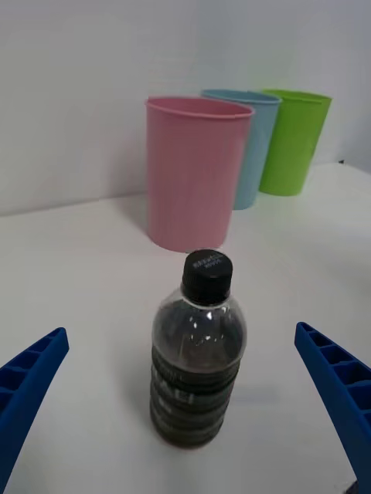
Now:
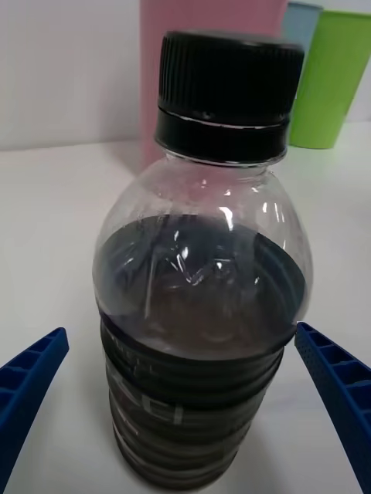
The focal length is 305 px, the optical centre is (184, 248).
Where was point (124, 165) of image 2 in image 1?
[132, 220]
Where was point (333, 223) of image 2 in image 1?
[293, 267]
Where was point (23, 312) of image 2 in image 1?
[80, 346]
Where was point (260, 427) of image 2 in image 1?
[236, 412]
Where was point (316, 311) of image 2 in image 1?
[274, 337]
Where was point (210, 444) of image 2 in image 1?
[206, 414]
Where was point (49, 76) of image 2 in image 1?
[71, 152]
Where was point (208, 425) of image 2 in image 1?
[204, 403]
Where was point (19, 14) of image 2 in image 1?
[52, 113]
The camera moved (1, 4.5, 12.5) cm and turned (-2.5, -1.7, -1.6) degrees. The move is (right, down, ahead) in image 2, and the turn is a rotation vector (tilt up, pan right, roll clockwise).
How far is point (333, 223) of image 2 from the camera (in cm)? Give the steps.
In image 1: (293, 267)
Lens distortion: small
With the camera's turn undone = (293, 267) rotated by (2.5, 1.7, 1.6) degrees = (303, 257)
Shift in y = 257 - 223 = 34 px
Pixels from centre = 257 - 248 = 9 px
Depth = (focal length * move down - pixels from centre * move ahead) / shift = (305 * 4.5 - 9 * 12.5) / 34 = (1372.5 - 112.5) / 34 = 1260 / 34 = 37.1 cm
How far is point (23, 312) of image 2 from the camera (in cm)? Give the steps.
In image 1: (80, 346)
Lens distortion: small
With the camera's turn undone = (80, 346) rotated by (2.5, 1.7, 1.6) degrees = (89, 328)
Shift in x = 89 - 23 = 66 px
Pixels from centre = 89 - 184 = -95 px
Depth = (focal length * move right - pixels from centre * move ahead) / shift = (305 * 1 - (-95) * 12.5) / 66 = (305 - (-1187.5)) / 66 = 1492.5 / 66 = 22.6 cm
